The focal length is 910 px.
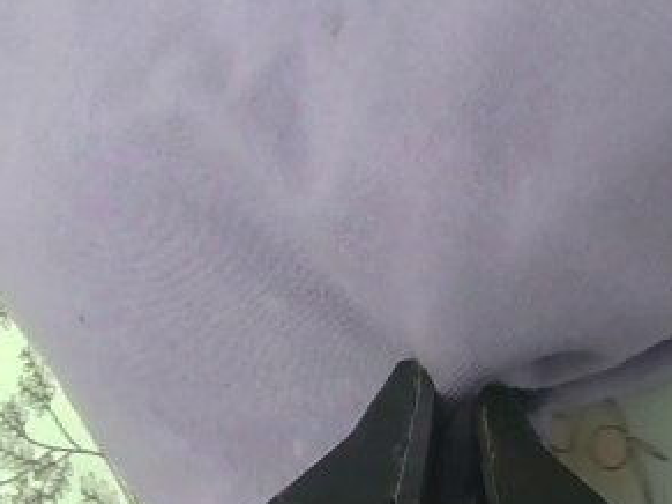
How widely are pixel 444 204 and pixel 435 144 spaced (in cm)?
1.0

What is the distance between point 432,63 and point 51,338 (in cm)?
10.4

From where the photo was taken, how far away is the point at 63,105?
0.699ft

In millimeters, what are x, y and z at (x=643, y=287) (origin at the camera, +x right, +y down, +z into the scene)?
(45, 5, 128)

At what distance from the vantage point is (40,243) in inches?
8.19

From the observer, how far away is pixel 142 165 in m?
0.193

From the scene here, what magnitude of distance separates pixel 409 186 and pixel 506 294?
26 millimetres

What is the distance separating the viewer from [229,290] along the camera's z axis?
174mm

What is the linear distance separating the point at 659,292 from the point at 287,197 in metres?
0.071

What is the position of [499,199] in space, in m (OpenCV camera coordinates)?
(0.026, -0.008, 0.142)

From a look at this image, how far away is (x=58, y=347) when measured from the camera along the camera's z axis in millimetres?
201

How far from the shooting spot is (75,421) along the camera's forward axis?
229 mm

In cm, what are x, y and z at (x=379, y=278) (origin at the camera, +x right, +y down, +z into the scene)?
(0.8, 0.5, 15.3)

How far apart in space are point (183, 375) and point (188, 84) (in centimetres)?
5.9

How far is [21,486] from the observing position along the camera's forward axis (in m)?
0.241

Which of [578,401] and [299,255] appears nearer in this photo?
[578,401]

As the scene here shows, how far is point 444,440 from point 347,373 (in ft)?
0.081

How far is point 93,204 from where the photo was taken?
0.199m

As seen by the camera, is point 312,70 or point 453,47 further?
point 312,70

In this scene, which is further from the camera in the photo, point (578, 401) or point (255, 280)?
point (255, 280)

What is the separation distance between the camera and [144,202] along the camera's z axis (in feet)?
0.625
